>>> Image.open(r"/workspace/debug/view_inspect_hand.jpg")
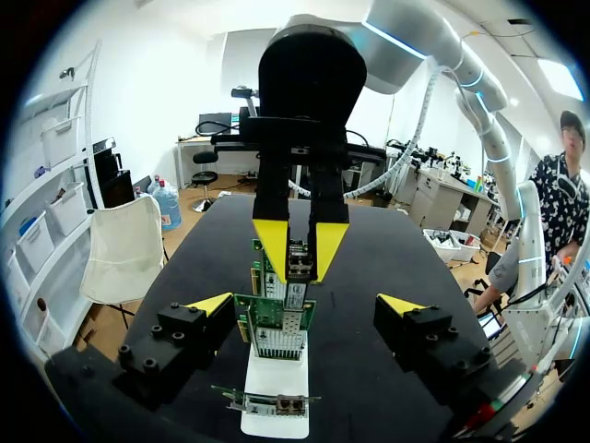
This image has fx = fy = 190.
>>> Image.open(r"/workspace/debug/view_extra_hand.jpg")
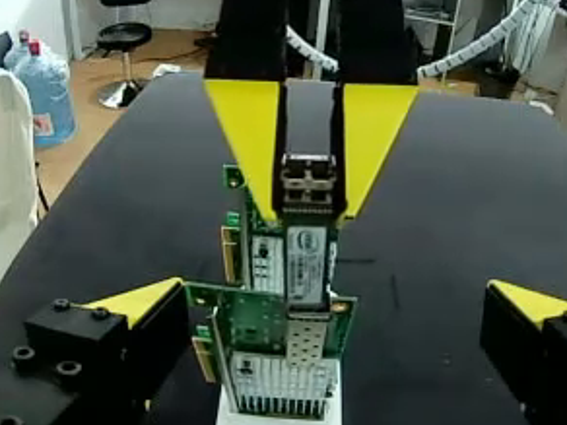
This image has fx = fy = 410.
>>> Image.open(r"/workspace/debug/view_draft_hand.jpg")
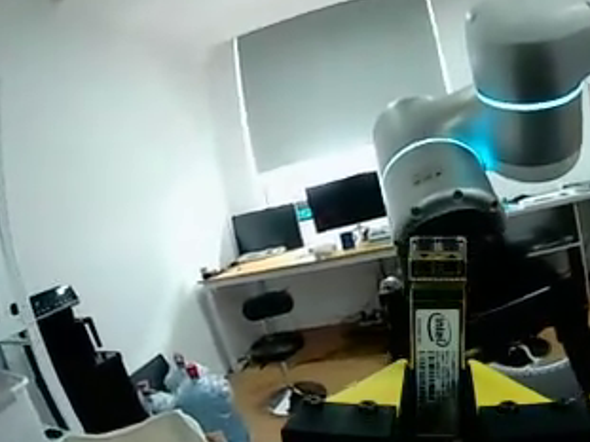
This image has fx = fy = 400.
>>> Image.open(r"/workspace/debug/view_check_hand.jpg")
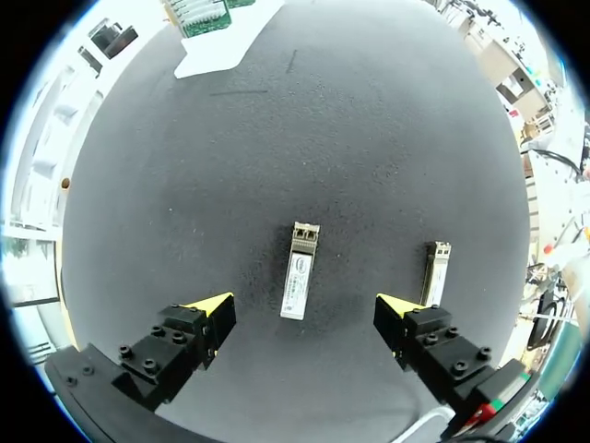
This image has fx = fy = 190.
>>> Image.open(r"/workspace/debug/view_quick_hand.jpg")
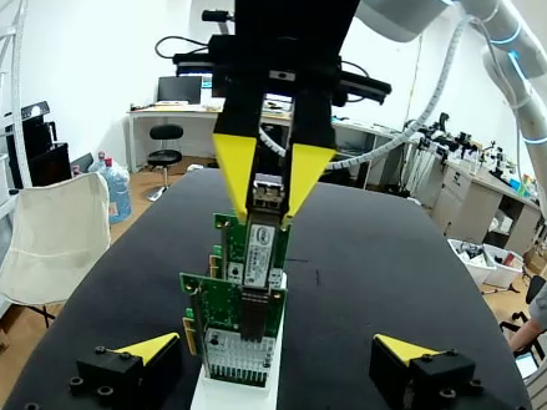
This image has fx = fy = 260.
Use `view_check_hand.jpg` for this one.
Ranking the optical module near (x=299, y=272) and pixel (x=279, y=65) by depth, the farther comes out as pixel (x=279, y=65).
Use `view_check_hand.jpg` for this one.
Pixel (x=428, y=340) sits 0.053 meters from the camera.
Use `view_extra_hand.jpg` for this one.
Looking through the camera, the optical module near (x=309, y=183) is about 0.133 meters away.
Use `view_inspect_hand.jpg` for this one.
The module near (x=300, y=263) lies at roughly 0.128 meters from the camera.
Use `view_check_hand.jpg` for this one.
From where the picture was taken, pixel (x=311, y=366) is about 0.108 meters away.
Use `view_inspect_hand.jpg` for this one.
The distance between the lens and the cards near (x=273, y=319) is 0.152 meters.
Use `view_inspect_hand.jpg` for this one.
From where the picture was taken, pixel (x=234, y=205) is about 0.583 meters away.
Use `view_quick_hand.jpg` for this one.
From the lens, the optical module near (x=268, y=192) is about 0.129 meters away.
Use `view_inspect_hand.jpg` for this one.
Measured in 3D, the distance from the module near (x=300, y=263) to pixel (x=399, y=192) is 2.610 meters.
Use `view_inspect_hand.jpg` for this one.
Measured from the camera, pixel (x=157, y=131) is 1.678 meters away.
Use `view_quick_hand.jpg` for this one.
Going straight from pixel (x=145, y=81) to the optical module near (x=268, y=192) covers 3.207 meters.
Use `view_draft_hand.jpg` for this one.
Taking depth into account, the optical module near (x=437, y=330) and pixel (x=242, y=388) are 2.786 meters apart.
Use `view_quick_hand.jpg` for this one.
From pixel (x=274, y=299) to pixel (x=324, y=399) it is 0.158 meters.
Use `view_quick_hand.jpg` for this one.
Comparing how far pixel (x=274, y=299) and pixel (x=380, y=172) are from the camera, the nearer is pixel (x=274, y=299).
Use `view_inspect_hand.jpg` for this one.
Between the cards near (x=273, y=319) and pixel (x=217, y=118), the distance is 3.253 meters.
